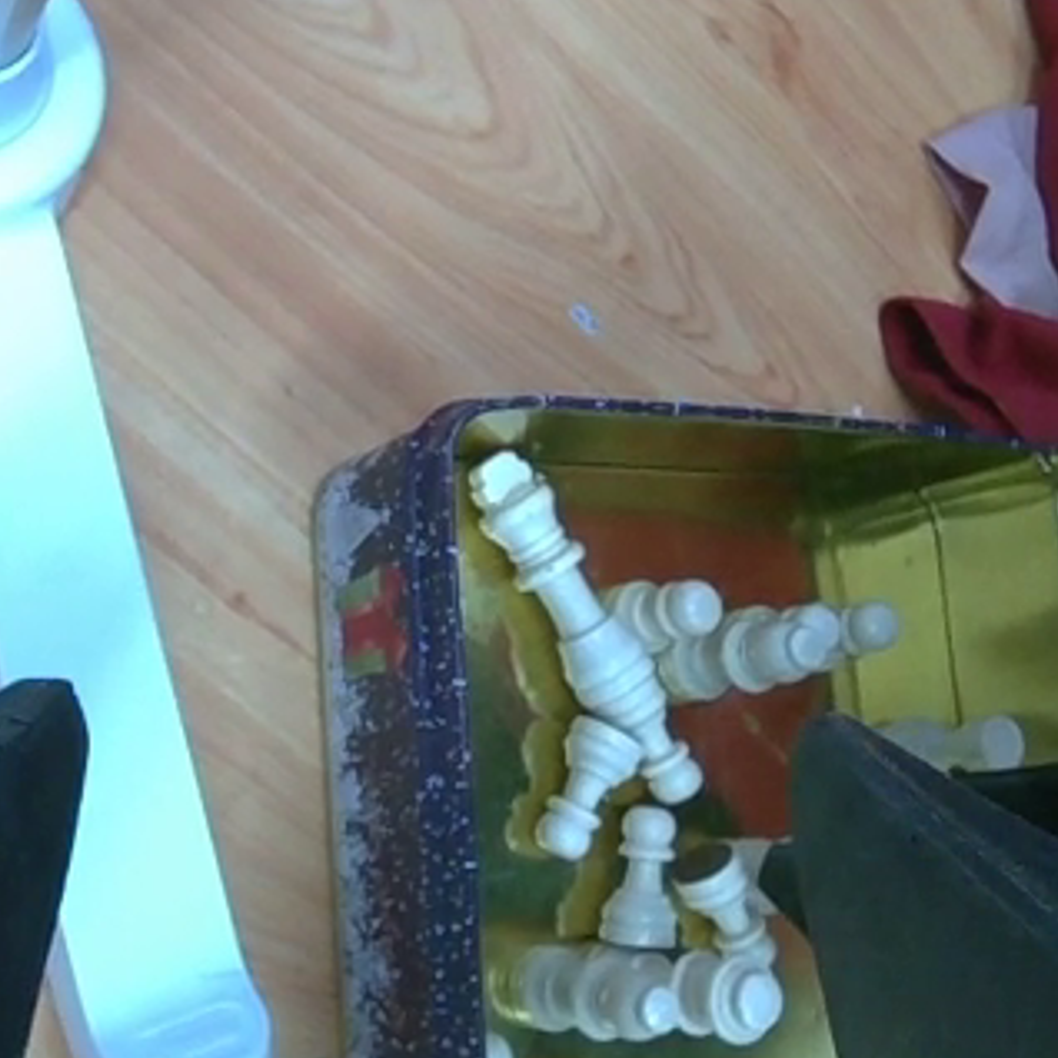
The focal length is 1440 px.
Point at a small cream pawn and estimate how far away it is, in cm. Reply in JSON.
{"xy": [603, 750], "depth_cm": 28.9}
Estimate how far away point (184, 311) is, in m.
0.285
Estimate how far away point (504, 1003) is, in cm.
28.8
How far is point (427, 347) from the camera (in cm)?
31.0
